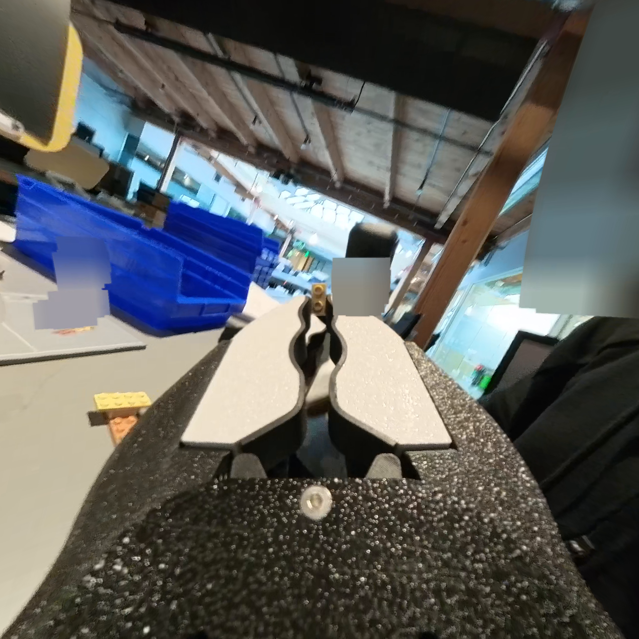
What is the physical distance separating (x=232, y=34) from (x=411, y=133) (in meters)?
2.615

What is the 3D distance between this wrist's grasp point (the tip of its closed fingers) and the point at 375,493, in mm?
103

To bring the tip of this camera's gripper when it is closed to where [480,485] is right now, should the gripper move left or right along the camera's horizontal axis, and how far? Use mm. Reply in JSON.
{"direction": "right", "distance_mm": 34}

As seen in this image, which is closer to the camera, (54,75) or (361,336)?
(361,336)

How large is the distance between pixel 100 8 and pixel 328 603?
6978 mm

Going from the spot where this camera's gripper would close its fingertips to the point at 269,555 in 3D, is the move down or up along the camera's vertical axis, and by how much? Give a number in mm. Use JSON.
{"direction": "down", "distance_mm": 48}

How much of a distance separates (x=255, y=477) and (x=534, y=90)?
7.553 ft

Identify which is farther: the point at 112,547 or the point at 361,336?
the point at 361,336

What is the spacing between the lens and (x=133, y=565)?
42 mm

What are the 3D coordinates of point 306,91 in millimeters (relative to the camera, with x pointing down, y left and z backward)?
(-2855, 161, -3360)

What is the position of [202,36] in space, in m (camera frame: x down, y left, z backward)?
(-4.019, 1.666, -3.806)

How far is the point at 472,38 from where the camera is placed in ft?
5.581

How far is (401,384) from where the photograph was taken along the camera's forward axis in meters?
0.078

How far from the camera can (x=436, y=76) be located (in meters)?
1.787

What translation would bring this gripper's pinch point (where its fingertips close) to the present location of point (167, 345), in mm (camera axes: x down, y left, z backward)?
(43, 188, -188)

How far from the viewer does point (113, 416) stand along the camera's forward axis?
0.189 metres

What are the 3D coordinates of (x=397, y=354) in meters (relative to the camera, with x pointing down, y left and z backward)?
(0.012, -0.026, -0.089)

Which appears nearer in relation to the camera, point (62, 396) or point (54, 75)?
point (62, 396)

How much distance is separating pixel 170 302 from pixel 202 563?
0.355 metres

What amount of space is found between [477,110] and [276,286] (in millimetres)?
3593

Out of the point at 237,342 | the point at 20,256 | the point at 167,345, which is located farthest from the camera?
the point at 20,256

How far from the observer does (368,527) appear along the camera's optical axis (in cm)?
4.6

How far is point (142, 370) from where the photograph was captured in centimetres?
26.1

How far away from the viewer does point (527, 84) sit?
203.7 cm

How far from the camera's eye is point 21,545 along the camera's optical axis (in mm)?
112

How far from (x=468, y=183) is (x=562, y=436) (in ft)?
15.115

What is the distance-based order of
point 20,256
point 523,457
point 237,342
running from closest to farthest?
1. point 237,342
2. point 523,457
3. point 20,256
